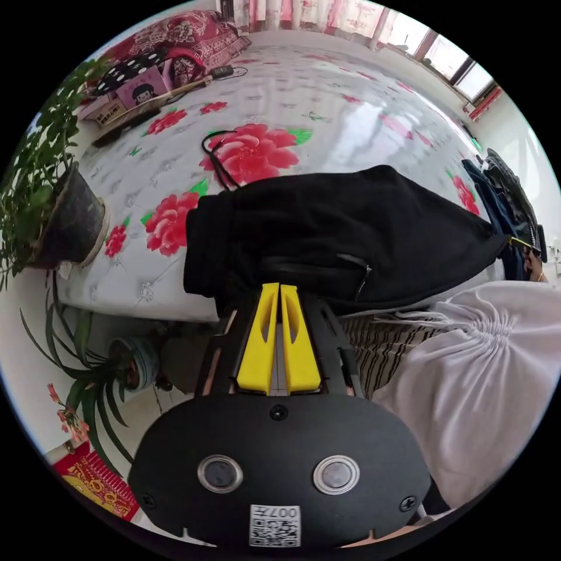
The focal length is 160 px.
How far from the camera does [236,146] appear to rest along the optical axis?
29.4 centimetres

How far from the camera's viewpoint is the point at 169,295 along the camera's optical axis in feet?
0.84

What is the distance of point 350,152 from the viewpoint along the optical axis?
1.030ft

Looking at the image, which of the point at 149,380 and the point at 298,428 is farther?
the point at 149,380

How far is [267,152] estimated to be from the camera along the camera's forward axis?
29.6 cm

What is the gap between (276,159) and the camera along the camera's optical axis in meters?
0.30

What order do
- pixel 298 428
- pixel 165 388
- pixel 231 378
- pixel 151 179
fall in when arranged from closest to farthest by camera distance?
pixel 298 428
pixel 231 378
pixel 151 179
pixel 165 388

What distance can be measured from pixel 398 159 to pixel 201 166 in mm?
541

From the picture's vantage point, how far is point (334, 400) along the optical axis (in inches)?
1.93

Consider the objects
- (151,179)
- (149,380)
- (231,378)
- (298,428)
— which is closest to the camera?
(298,428)

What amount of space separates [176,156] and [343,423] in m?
0.53

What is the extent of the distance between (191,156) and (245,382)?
463 mm

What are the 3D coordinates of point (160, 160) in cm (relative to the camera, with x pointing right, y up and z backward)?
(-32.0, 32.5, -28.4)

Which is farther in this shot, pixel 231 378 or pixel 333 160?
pixel 333 160

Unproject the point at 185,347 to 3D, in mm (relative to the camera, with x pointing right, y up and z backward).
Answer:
(-493, -321, -717)

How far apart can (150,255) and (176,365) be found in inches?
28.36

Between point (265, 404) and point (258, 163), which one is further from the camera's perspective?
point (258, 163)

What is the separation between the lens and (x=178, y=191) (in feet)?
0.92

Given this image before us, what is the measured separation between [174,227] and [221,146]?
0.23m

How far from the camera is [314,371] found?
0.07 m

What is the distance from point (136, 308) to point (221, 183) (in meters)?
0.31

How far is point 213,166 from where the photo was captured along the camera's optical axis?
0.29 metres

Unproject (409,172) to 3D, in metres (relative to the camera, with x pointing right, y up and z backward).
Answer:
(0.379, 0.332, -0.328)
